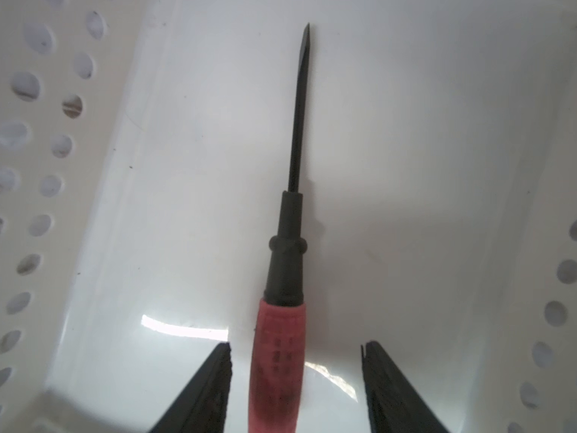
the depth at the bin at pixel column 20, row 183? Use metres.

0.090 m

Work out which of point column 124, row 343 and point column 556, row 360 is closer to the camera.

Point column 556, row 360

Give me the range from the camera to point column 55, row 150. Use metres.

0.097 m

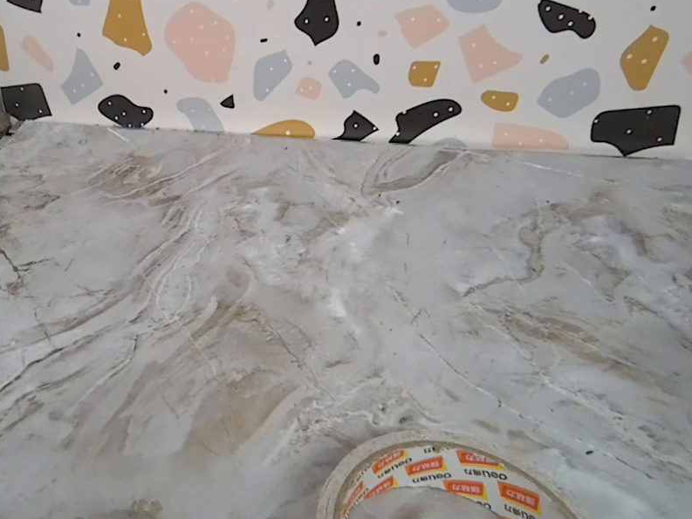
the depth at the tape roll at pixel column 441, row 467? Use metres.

0.243 m

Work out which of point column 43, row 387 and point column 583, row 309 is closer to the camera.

Point column 43, row 387

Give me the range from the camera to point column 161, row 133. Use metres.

0.458 m

